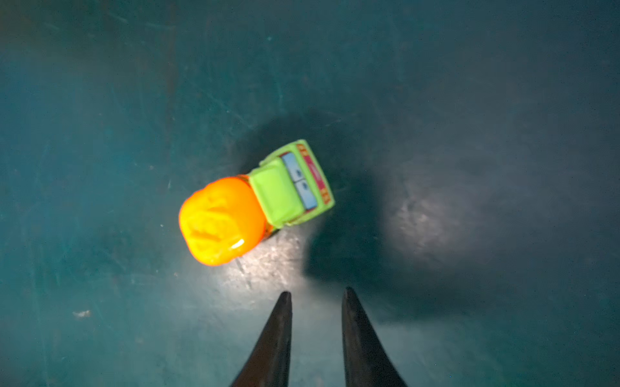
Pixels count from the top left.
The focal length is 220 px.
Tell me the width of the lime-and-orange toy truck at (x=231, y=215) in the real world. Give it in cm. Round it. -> 2 centimetres
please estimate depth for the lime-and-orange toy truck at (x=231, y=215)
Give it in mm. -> 67 millimetres
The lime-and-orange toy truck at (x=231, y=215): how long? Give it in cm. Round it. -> 5 centimetres
